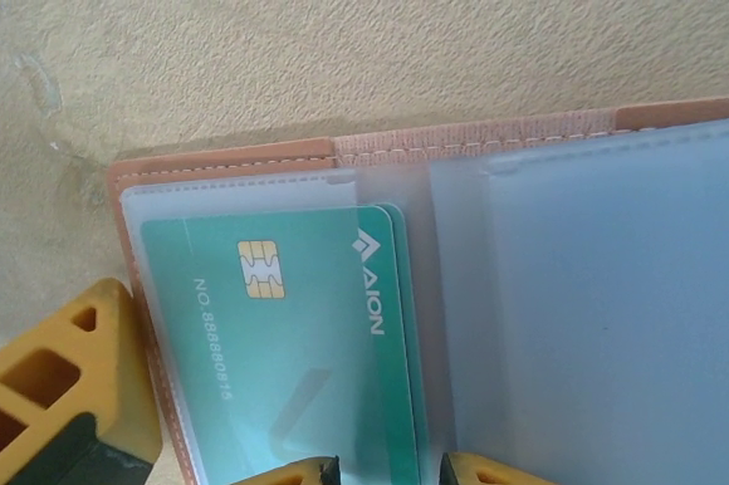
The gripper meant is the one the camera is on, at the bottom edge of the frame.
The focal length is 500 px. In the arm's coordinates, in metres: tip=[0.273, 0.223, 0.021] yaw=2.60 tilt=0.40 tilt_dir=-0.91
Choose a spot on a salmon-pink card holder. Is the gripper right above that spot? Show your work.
Salmon-pink card holder: pixel (229, 156)
Spot straight below the gripper: (400, 462)
Error right in the picture ≈ -0.038 m
Error up in the picture ≈ 0.058 m
Picture right, in the arm's axes = (cos(yaw), sin(yaw)) = (cos(2.60), sin(2.60)) = (-0.857, 0.516)
Picture up, in the arm's axes = (-sin(yaw), cos(yaw)) = (-0.516, -0.857)
Move = error right × picture right + error up × picture up = -0.038 × (-0.857, 0.516) + 0.058 × (-0.516, -0.857) = (0.003, -0.069) m
Goal = tip + move = (0.273, 0.223) + (0.003, -0.069) = (0.276, 0.154) m
Length of the move = √(0.003² + (-0.069)²) = 0.069 m
Lined up (within 0.02 m)? 0.069 ≥ 0.02, so no
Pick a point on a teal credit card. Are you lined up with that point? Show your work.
Teal credit card: pixel (279, 365)
Spot straight below the gripper: (400, 462)
Error right in the picture ≈ -0.026 m
Error up in the picture ≈ 0.017 m
Picture right, in the arm's axes = (cos(yaw), sin(yaw)) = (cos(2.60), sin(2.60)) = (-0.857, 0.516)
Picture up, in the arm's axes = (-sin(yaw), cos(yaw)) = (-0.516, -0.857)
Move = error right × picture right + error up × picture up = -0.026 × (-0.857, 0.516) + 0.017 × (-0.516, -0.857) = (0.014, -0.028) m
Goal = tip + move = (0.273, 0.223) + (0.014, -0.028) = (0.287, 0.195) m
Length of the move = √(0.014² + (-0.028)²) = 0.031 m
Lined up (within 0.02 m)? 0.031 ≥ 0.02, so no
